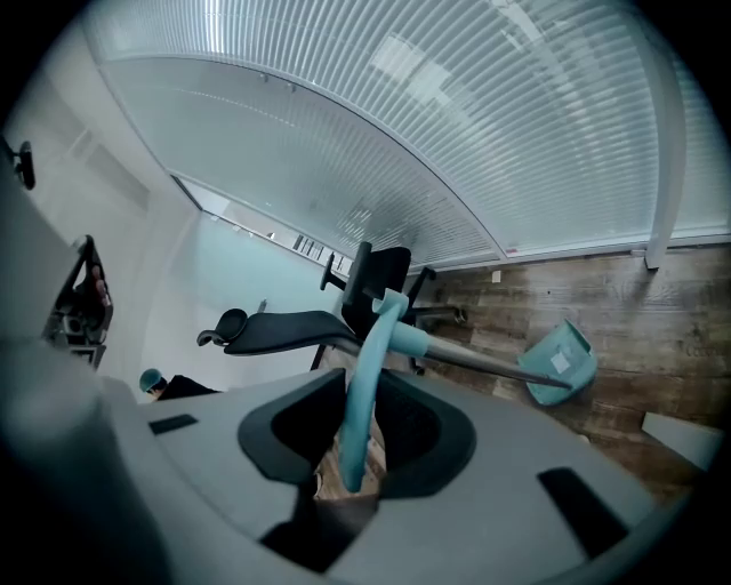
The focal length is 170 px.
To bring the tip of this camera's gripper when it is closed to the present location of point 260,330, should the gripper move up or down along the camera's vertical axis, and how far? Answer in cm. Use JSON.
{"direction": "down", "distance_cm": 14.2}

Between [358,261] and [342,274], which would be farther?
[342,274]

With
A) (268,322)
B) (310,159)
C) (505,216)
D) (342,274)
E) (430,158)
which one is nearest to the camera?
(430,158)

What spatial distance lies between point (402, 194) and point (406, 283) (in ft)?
2.549

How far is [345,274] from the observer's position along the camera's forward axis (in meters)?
2.359

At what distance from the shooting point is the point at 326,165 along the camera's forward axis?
61.4 cm

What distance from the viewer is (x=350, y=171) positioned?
618 millimetres

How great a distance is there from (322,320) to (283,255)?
1600mm

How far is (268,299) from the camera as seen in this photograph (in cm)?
190.4

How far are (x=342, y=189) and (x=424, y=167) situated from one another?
398 mm

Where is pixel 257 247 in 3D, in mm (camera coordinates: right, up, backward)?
(-1374, 476, -1911)

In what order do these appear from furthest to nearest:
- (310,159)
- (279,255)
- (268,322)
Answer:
(279,255), (268,322), (310,159)

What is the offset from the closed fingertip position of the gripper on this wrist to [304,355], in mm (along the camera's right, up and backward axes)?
(-769, -811, -1847)

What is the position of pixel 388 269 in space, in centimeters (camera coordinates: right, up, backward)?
(8.9, 6.9, -71.5)

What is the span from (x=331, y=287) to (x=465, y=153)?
2.055 meters

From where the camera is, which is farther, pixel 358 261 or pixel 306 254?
pixel 306 254

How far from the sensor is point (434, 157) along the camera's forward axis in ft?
1.418

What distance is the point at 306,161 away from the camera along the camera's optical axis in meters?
0.618

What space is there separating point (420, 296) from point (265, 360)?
1874 millimetres

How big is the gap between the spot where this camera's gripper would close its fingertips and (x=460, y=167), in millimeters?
594

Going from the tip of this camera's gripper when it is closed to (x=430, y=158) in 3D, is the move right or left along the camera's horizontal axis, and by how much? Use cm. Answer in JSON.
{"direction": "right", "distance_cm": 19.8}

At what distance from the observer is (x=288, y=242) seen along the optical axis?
2107 millimetres

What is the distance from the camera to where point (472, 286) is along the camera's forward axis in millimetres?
799

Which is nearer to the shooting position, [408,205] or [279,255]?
[408,205]

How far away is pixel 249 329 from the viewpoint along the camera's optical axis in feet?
2.172

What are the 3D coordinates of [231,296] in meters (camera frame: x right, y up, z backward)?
(-1.612, -0.131, -1.723)

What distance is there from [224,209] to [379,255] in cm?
220.1
